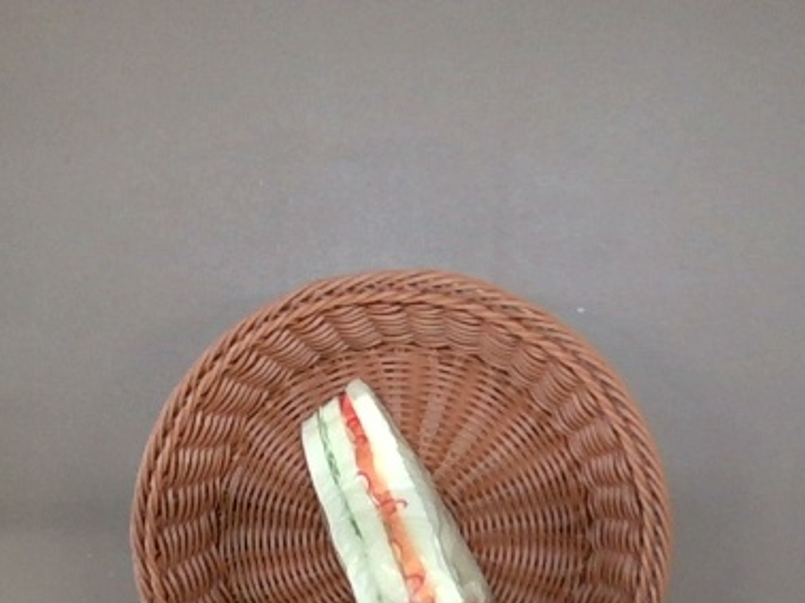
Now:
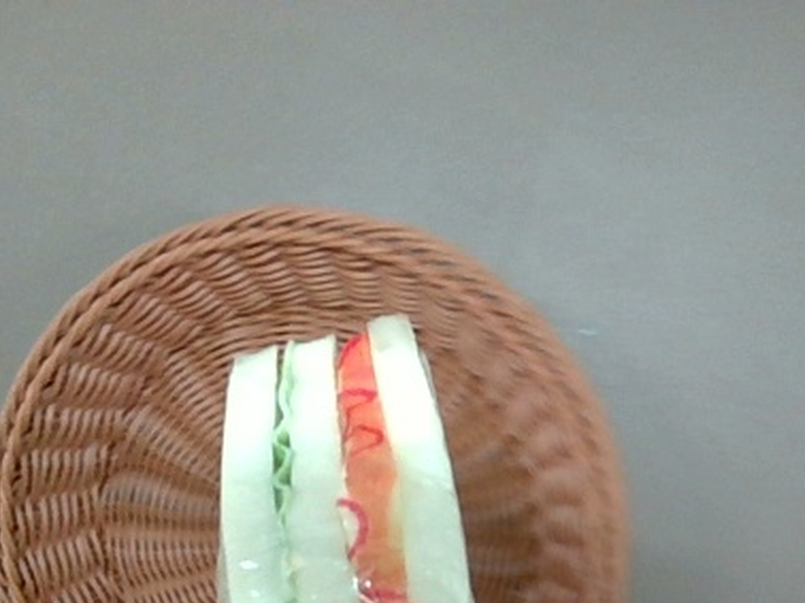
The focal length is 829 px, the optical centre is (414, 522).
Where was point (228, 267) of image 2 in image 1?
[286, 339]
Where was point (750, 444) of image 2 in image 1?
[736, 363]
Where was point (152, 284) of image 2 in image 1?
[230, 370]
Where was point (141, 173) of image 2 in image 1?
[181, 279]
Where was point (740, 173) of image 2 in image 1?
[671, 148]
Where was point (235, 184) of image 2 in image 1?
[261, 267]
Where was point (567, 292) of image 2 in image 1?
[557, 282]
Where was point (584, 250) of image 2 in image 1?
[562, 244]
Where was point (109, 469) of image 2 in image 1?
[220, 528]
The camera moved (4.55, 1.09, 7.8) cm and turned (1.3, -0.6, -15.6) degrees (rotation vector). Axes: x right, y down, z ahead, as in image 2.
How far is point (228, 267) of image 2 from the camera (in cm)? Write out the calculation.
In image 1: (286, 339)
Lens distortion: small
With the camera's turn undone = (286, 339) rotated by (-1.3, 0.6, 15.6) degrees = (346, 332)
Shift in x = 346 − 228 = 118 px
Pixels from centre = 346 − 414 = -68 px
Depth = (focal length × move right − pixels from centre × move ahead) / shift = (829 × 4.55 − (-68) × 7.8) / 118 = (3771.95 − (-530.4)) / 118 = 4302.35 / 118 = 36.5 cm
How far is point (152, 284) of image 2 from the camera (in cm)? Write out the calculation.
In image 1: (230, 370)
Lens distortion: small
With the camera's turn undone = (230, 370) rotated by (-1.3, 0.6, 15.6) degrees = (285, 347)
Shift in x = 285 − 152 = 133 px
Pixels from centre = 285 − 414 = -129 px
Depth = (focal length × move right − pixels from centre × move ahead) / shift = (829 × 4.55 − (-129) × 7.8) / 133 = (3771.95 − (-1006.2)) / 133 = 4778.15 / 133 = 35.9 cm
